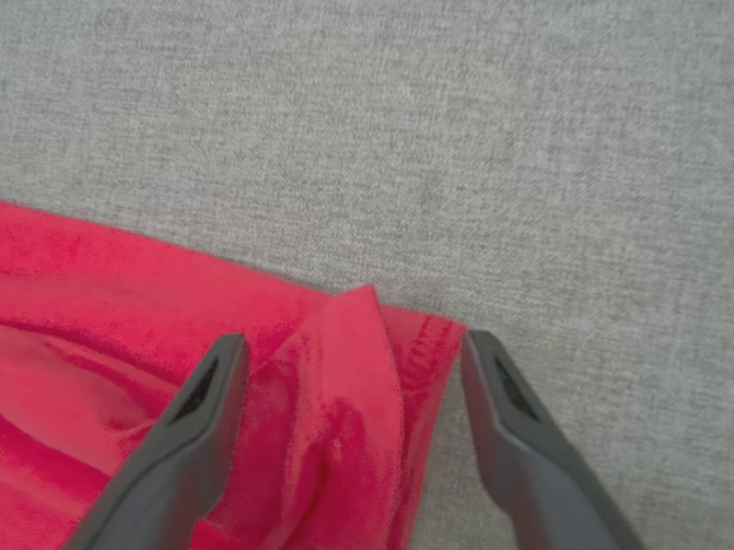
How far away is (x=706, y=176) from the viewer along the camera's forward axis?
0.373ft

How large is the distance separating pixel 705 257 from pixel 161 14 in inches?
5.83

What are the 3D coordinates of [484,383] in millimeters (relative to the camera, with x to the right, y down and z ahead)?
(19, 18, 92)

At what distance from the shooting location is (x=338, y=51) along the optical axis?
0.436 ft

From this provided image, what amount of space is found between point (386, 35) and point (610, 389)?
0.096 meters

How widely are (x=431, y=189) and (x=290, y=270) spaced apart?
1.52 inches

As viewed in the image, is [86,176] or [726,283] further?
[86,176]

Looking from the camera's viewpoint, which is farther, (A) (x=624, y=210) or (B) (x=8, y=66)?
(B) (x=8, y=66)

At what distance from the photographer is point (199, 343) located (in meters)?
0.127

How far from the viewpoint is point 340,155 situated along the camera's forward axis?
13.0 centimetres

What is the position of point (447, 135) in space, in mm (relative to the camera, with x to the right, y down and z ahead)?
(19, -33, 126)

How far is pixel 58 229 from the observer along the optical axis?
0.142m

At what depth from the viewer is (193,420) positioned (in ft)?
0.264

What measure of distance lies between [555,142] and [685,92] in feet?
0.094

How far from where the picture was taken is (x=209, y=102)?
0.456ft

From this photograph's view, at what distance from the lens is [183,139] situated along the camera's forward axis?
0.140 m

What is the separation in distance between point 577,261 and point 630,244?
0.011 metres

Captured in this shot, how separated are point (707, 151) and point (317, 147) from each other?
0.085 m

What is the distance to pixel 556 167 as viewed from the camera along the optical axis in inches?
4.73

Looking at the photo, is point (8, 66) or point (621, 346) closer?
point (621, 346)

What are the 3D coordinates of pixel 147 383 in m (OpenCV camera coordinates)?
(-0.052, 0.026, 0.126)
